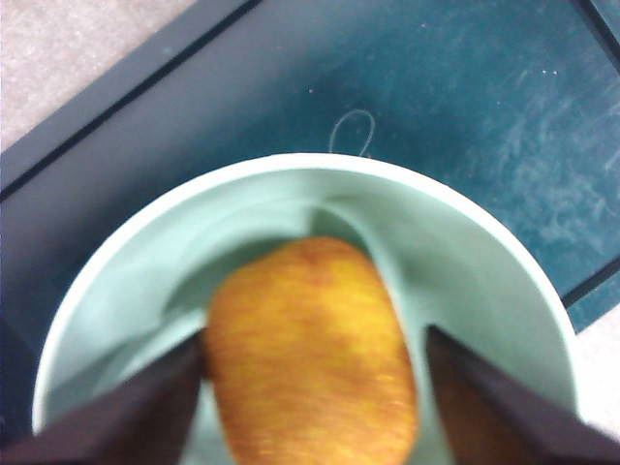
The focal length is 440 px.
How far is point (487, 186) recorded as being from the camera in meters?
0.154

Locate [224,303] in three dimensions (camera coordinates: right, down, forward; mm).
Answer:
(-24, 18, 113)

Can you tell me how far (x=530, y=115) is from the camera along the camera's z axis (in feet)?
0.499

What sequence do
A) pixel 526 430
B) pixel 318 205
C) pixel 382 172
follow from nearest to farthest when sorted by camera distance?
1. pixel 526 430
2. pixel 382 172
3. pixel 318 205

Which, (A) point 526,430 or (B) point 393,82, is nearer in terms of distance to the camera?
(A) point 526,430

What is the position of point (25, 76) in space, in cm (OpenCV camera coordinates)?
(-10.2, -5.5, 15.4)

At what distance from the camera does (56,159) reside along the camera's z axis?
15.4cm

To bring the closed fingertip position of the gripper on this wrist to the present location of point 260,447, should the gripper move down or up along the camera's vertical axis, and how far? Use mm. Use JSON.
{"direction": "down", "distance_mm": 18}

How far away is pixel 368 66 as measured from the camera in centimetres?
15.1

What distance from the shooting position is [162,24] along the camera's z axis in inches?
5.98

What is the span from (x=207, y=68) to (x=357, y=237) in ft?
0.254

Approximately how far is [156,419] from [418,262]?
84 millimetres

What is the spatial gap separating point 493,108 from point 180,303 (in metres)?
0.123

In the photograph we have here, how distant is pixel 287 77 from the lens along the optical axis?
15.1 cm

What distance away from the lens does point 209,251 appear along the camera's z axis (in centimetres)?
13.7

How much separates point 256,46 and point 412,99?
56mm

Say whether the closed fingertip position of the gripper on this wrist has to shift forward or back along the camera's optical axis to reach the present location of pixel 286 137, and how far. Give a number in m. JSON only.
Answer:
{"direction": "forward", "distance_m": 0.029}

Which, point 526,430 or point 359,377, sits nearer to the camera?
point 526,430

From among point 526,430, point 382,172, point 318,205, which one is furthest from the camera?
point 318,205

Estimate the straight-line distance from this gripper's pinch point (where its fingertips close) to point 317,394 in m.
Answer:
0.024

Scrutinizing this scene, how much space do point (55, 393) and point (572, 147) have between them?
0.170 meters

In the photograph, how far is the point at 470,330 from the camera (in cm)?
12.7

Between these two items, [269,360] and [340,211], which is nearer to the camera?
[269,360]

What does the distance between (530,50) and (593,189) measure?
53 mm

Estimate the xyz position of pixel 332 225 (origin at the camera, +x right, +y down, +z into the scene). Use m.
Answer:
(0.005, -0.003, 0.142)

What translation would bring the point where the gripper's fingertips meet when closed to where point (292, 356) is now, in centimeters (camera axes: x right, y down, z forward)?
(-0.7, -0.1, -2.0)

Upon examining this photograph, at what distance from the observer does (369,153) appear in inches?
6.02
